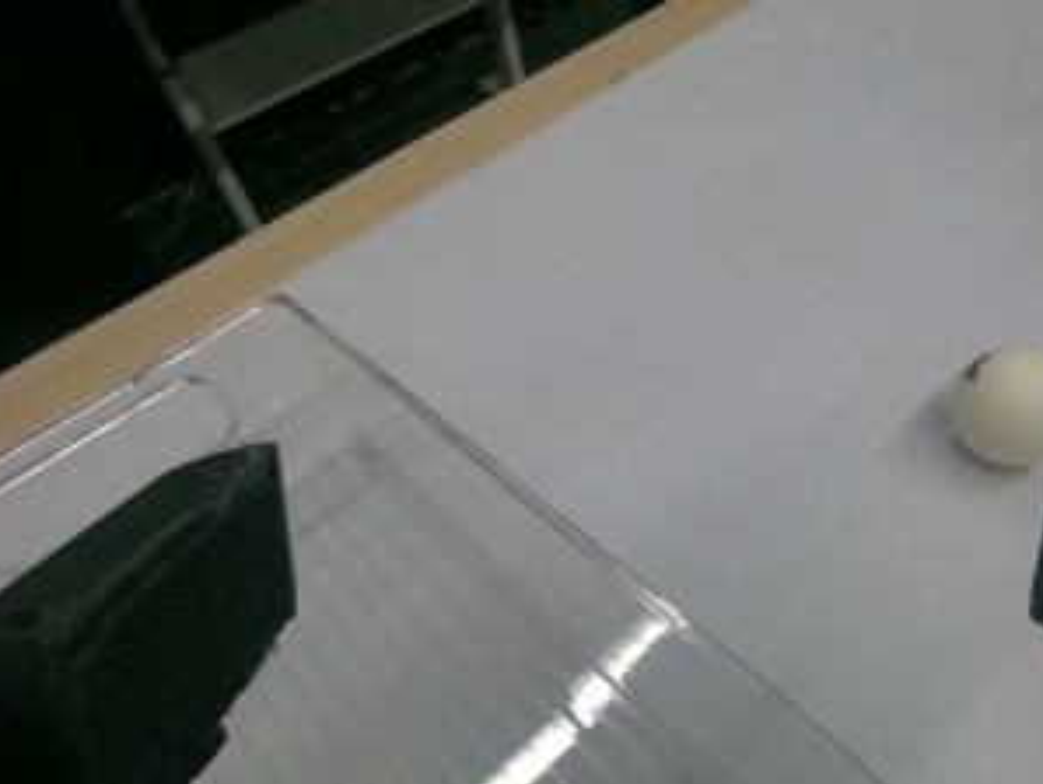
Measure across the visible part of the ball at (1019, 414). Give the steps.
True size ≈ 4.0 cm
Edges: (998, 348), (1036, 464)
Size in pixels = sqrt((1036 - 998)^2 + (464 - 348)^2) = 122 px
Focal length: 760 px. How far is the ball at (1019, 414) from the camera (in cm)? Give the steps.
Depth = focal length * true size / size in pixels = 760 * 4.0 / 122 = 24.9 cm
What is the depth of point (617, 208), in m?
0.399
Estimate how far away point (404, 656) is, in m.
0.245
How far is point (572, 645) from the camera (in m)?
0.241
